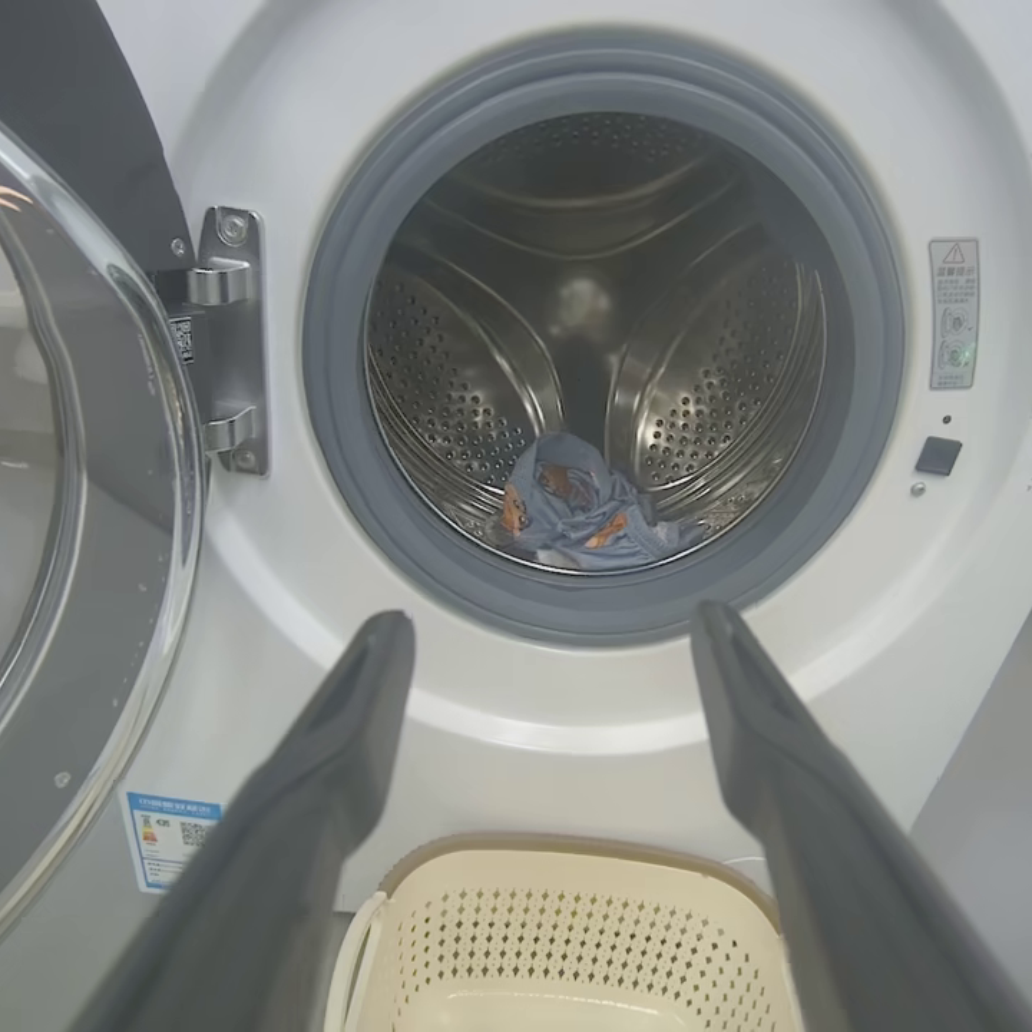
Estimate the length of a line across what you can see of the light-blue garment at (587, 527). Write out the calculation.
Physical size ≈ 8.2 cm
Opposite edges: (563, 559), (625, 478)
Apparent size = √((625 − 563)² + (559 − 478)²) = 102 px
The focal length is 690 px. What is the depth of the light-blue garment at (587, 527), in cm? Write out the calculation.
Depth = focal length × physical size ÷ apparent size = 690 × 8.2 ÷ 102 = 55.5 cm
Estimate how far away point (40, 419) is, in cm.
23.1
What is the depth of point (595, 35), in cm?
30.1
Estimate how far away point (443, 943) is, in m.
0.488
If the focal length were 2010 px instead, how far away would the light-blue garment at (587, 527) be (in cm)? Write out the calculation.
Depth = focal length × physical size ÷ apparent size = 2010 × 8.2 ÷ 102 = 161.6 cm
